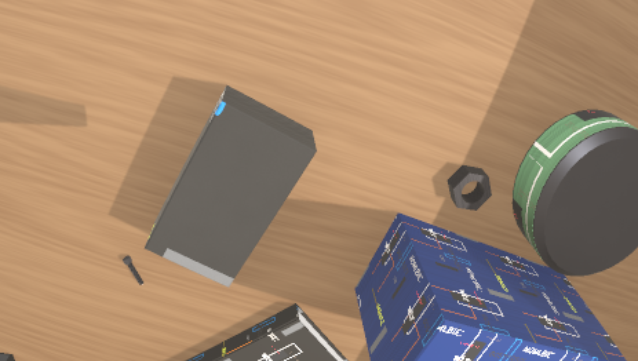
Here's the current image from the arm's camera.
> Is the can @ (589, 192) more distant from the camera than 10 cm?
yes
> Is the bolt @ (132, 269) more distant from the camera than 20 cm?
yes
> Is the box @ (230, 186) more distant from the camera than 40 cm?
no
> Is the surface at (200, 66) more distant from the camera than 40 cm?
no
> Is the nut @ (476, 193) more distant from the camera than 40 cm?
no
> Is the surface at (353, 72) more distant from the camera than 50 cm?
no
> Please report the distance between the lens and the surface at (324, 77).
22.7 cm
> Please determine how far apart the surface at (452, 139) and the box @ (230, 186) are.
11.0 cm
